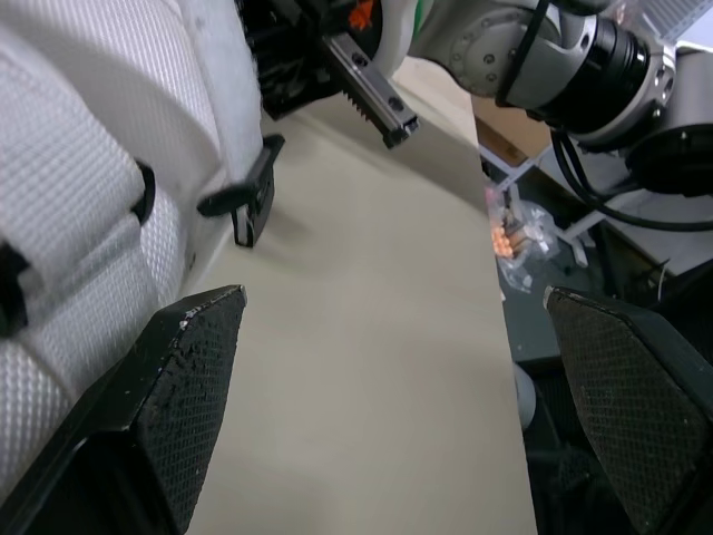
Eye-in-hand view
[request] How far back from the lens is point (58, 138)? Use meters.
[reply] 0.060 meters
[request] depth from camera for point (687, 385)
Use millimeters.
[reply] 60 millimeters
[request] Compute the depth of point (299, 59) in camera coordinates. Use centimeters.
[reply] 15.8 centimeters
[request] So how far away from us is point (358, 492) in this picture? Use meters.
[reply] 0.133 meters
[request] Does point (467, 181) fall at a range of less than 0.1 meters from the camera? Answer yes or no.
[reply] no
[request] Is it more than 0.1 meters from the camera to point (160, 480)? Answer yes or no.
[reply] no
